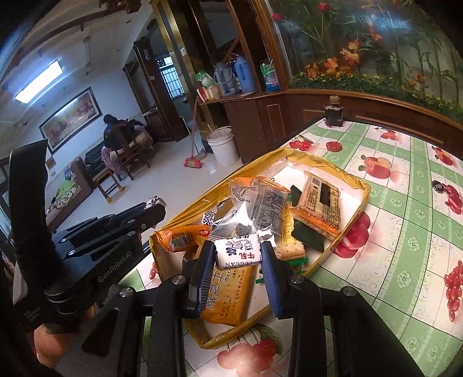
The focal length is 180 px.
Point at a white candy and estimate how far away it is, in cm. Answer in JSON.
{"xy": [238, 254], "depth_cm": 11.5}
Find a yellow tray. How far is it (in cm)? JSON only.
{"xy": [352, 177], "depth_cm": 23.1}
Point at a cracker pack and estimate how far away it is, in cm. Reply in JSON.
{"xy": [318, 200], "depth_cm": 19.7}
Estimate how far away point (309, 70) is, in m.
0.971
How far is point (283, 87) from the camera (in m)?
1.167
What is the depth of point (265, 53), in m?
1.159
